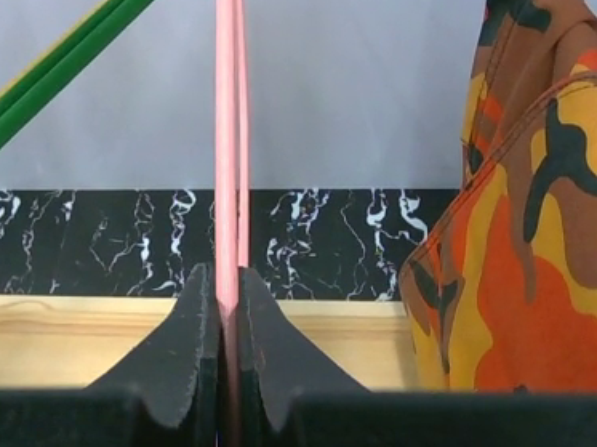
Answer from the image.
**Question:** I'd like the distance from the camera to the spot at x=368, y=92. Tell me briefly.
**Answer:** Close to 24.6 inches.

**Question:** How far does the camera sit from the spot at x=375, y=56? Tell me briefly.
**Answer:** Looks like 23.2 inches.

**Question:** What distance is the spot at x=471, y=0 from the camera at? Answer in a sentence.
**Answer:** The camera is 21.4 inches from the spot at x=471, y=0.

